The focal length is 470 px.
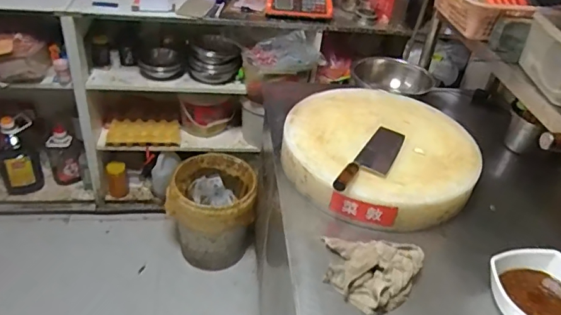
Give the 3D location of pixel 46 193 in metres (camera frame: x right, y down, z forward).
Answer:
(-1.027, 0.159, 2.050)

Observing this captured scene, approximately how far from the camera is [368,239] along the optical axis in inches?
39.34

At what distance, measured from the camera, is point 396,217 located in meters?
0.960

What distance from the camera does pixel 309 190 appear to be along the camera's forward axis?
102.9 cm

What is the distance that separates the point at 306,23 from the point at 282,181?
774mm

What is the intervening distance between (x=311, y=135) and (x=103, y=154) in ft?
3.935

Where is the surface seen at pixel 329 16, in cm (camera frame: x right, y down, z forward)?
(17.8, -50.7, 167.8)

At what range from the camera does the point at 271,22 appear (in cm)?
169.7

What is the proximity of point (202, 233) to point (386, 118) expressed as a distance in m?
0.837

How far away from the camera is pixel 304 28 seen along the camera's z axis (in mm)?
1686

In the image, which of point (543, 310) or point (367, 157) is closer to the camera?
point (543, 310)

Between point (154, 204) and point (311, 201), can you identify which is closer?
point (311, 201)

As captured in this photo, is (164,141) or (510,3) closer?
(510,3)

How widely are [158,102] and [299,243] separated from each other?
128.3cm

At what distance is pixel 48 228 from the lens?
2.017 meters

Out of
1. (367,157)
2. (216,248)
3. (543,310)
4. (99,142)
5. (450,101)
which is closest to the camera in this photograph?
(543,310)

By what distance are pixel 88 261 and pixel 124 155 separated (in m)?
0.473

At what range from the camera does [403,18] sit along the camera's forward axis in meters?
1.714

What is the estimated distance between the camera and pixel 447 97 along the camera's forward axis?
153.9 cm

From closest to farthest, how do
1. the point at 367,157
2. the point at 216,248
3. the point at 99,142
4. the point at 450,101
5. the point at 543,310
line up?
the point at 543,310
the point at 367,157
the point at 450,101
the point at 216,248
the point at 99,142

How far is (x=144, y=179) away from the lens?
6.837 ft

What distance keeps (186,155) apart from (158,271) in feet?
1.640

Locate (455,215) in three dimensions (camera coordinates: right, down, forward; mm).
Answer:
(392, 129, 1044)
